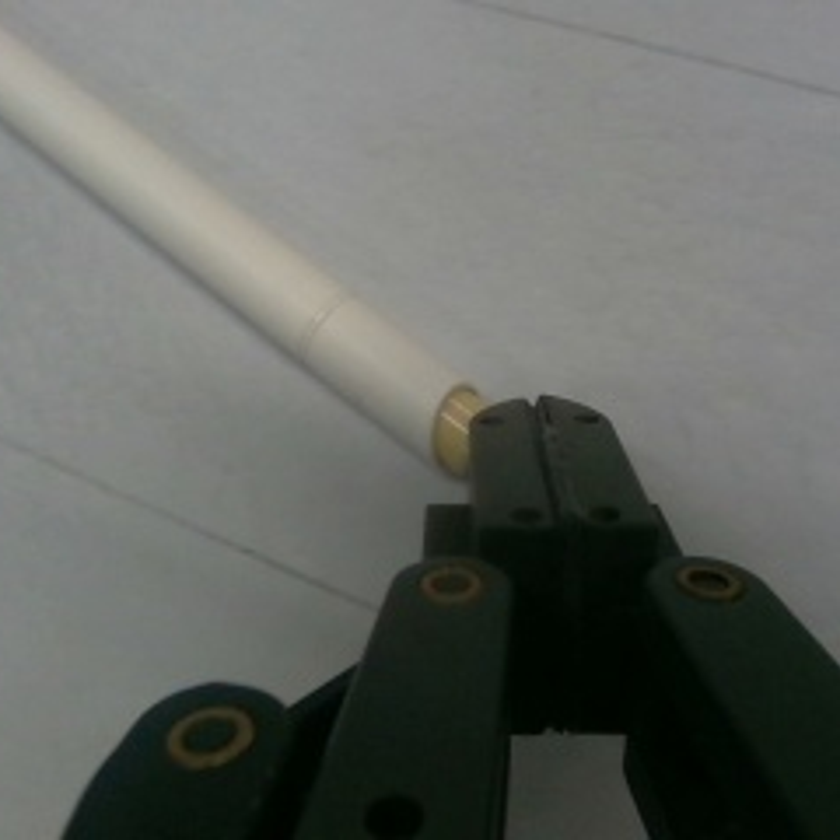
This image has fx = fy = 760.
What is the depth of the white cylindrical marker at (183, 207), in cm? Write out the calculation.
Actual size ~ 1.2 cm
Edge pixels: (157, 243), (202, 184)
Size in pixels = sqrt((202 - 157)**2 + (243 - 184)**2) = 74 px
Depth = focal length * actual size / size in pixels = 760 * 1.2 / 74 = 12.3 cm
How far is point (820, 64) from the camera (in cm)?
10.7
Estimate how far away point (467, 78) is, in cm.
11.7
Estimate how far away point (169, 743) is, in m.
0.055
